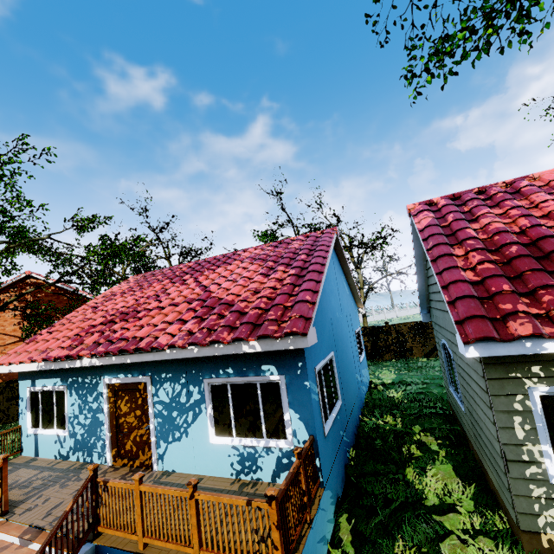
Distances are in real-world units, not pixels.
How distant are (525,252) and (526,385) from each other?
7.70 ft

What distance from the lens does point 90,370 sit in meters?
7.90

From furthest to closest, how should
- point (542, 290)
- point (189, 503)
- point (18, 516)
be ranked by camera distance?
point (18, 516), point (542, 290), point (189, 503)

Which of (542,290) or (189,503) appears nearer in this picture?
(189,503)

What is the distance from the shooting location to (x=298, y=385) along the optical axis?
555 centimetres

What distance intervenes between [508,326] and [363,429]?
22.7 feet

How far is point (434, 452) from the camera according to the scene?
727 cm

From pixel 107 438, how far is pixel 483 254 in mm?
9992

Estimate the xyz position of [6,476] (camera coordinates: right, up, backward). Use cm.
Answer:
(-576, -425, -590)

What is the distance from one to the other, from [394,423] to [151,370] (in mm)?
8017

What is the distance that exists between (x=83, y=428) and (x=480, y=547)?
31.0ft

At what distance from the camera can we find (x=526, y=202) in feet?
20.4

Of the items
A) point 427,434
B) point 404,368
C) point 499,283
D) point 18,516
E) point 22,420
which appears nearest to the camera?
point 499,283

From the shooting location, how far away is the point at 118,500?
183 inches

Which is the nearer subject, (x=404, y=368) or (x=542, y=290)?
(x=542, y=290)

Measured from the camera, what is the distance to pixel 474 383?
534 centimetres

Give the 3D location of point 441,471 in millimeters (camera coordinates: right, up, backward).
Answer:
(3904, -4601, -6559)

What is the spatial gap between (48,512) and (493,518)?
8.55 meters

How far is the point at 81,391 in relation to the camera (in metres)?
7.98

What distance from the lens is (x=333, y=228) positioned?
33.9 ft

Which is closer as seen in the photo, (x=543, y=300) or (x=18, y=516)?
(x=543, y=300)

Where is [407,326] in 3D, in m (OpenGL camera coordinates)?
(8.59, -3.28, -18.27)

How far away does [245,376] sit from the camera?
6.02 m
